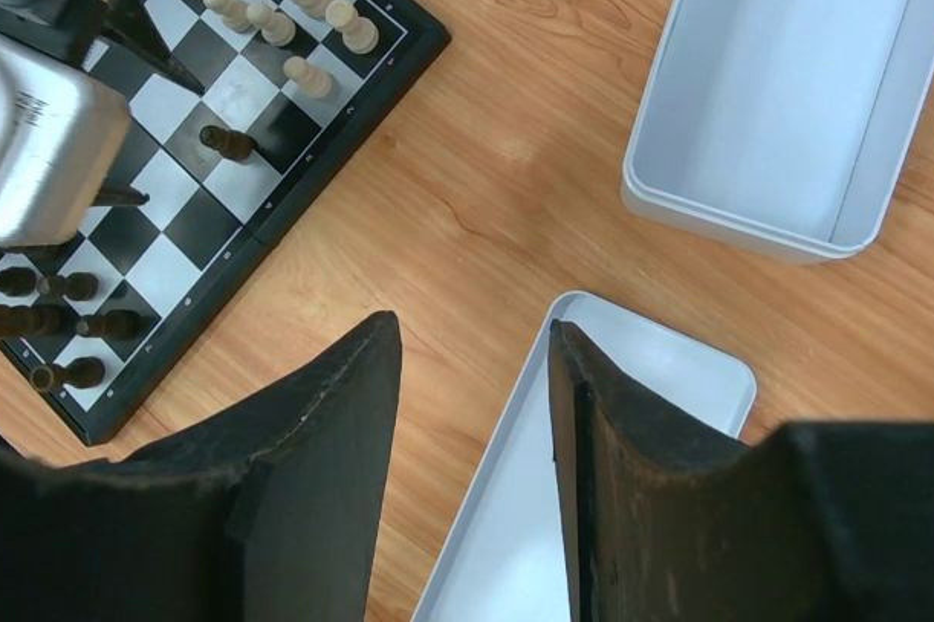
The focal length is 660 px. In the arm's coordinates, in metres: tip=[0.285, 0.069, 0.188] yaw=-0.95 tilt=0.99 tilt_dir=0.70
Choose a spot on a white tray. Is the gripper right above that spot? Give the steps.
White tray: at (497, 579)
Going straight down, the gripper lands at: (533, 326)
Offset right in the picture ≈ -0.019 m
Offset up in the picture ≈ -0.121 m
Picture right, in the arm's axes = (cos(yaw), sin(yaw)) = (cos(-0.95), sin(-0.95)) = (0.582, -0.813)
Picture up, in the arm's axes = (-sin(yaw), cos(yaw)) = (0.813, 0.582)
Move = offset right × picture right + offset up × picture up = -0.019 × (0.582, -0.813) + (-0.121) × (0.813, 0.582) = (-0.109, -0.055) m
Goal = tip + move = (0.285, 0.069) + (-0.109, -0.055) = (0.176, 0.014) m
Length of the move = √((-0.109)² + (-0.055)²) = 0.122 m
Lined up (within 0.02 m)? 0.122 ≥ 0.02, so no
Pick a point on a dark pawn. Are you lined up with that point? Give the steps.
Dark pawn: at (231, 144)
Going straight down, the gripper lands at: (533, 326)
Offset right in the picture ≈ -0.144 m
Offset up in the picture ≈ 0.089 m
Picture right, in the arm's axes = (cos(yaw), sin(yaw)) = (cos(-0.95), sin(-0.95)) = (0.582, -0.813)
Picture up, in the arm's axes = (-sin(yaw), cos(yaw)) = (0.813, 0.582)
Move = offset right × picture right + offset up × picture up = -0.144 × (0.582, -0.813) + 0.089 × (0.813, 0.582) = (-0.011, 0.169) m
Goal = tip + move = (0.285, 0.069) + (-0.011, 0.169) = (0.274, 0.238) m
Length of the move = √((-0.011)² + 0.169²) = 0.169 m
Lined up (within 0.02 m)? 0.169 ≥ 0.02, so no
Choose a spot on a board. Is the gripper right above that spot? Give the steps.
Board: at (173, 254)
Going straight down, the gripper lands at: (533, 326)
Offset right in the picture ≈ -0.185 m
Offset up in the picture ≈ 0.037 m
Picture right, in the arm's axes = (cos(yaw), sin(yaw)) = (cos(-0.95), sin(-0.95)) = (0.582, -0.813)
Picture up, in the arm's axes = (-sin(yaw), cos(yaw)) = (0.813, 0.582)
Move = offset right × picture right + offset up × picture up = -0.185 × (0.582, -0.813) + 0.037 × (0.813, 0.582) = (-0.078, 0.172) m
Goal = tip + move = (0.285, 0.069) + (-0.078, 0.172) = (0.207, 0.241) m
Length of the move = √((-0.078)² + 0.172²) = 0.189 m
Lined up (within 0.02 m)? 0.189 ≥ 0.02, so no
